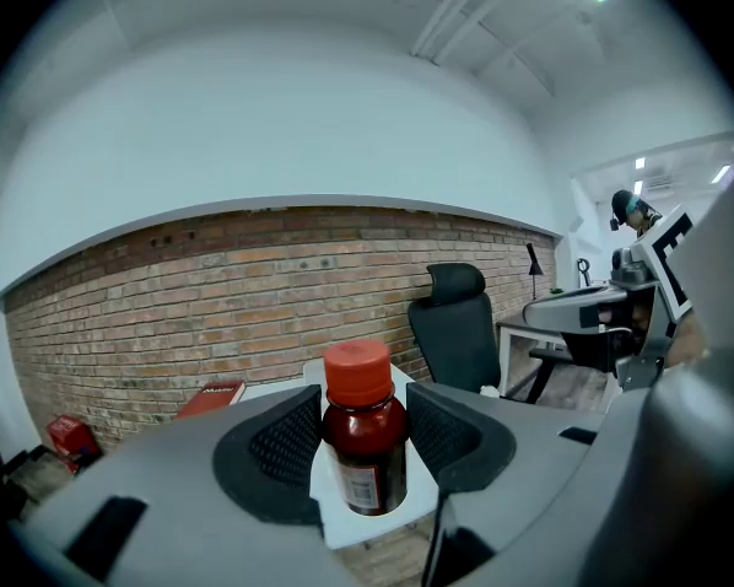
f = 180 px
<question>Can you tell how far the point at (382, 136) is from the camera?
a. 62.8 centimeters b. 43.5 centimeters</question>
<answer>a</answer>
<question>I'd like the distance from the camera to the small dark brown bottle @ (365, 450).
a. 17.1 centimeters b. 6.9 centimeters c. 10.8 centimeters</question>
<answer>b</answer>
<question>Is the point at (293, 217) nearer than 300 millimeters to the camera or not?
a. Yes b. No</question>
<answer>b</answer>
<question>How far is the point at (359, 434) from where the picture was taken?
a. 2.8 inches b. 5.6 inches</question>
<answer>a</answer>
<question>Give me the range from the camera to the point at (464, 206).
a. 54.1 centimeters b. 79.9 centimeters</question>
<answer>b</answer>
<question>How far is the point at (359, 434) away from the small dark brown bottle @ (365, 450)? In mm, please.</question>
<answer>9 millimeters</answer>
